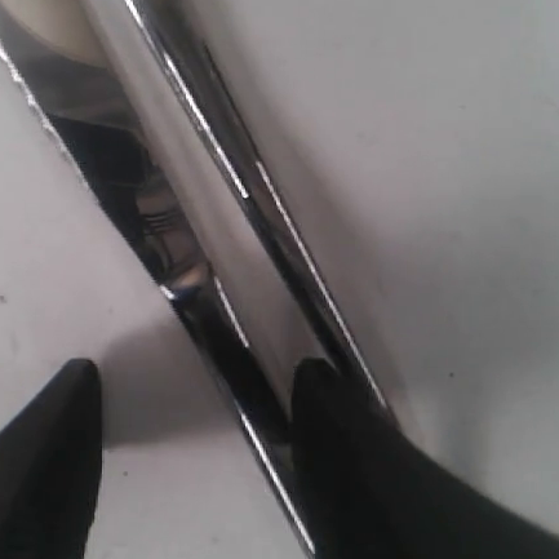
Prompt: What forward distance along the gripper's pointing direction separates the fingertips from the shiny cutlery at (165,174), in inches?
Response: Looks like 0.8 in.

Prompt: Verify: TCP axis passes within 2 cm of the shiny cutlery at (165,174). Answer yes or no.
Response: no

